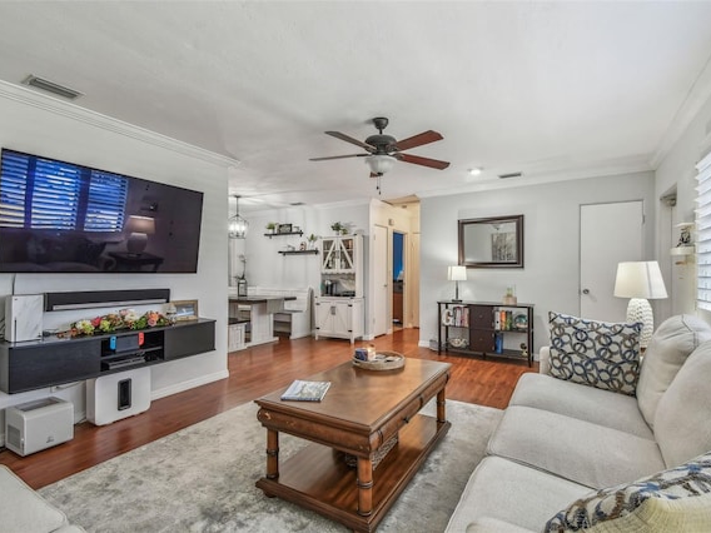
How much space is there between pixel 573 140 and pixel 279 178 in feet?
11.5

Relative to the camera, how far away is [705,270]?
2504 millimetres

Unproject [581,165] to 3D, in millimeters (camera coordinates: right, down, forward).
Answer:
(2771, -1235, 4436)

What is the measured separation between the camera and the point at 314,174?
4.83 m

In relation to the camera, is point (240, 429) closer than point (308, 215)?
Yes

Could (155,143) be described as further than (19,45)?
Yes

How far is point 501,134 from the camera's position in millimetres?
3453

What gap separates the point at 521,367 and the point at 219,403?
362 cm

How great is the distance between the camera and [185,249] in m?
3.64

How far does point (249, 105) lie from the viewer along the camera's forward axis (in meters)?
2.84

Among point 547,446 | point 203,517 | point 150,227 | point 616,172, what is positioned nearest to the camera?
point 547,446

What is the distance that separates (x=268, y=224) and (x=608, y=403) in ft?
21.7

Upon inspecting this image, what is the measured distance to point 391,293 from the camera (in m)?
7.12

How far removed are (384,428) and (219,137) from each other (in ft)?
9.93

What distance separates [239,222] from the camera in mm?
6437

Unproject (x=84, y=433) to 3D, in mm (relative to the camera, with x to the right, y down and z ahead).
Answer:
(-2051, 1265, 2749)

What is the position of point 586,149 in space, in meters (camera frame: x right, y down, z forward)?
(2.47, -1.25, 3.86)

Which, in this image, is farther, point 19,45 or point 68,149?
point 68,149

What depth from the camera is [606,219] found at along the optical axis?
14.9ft

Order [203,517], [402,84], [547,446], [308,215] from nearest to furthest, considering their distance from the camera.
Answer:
[547,446] < [203,517] < [402,84] < [308,215]

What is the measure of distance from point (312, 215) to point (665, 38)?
19.1 feet

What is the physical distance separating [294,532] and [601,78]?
327cm

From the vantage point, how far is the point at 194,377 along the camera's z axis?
12.6 ft
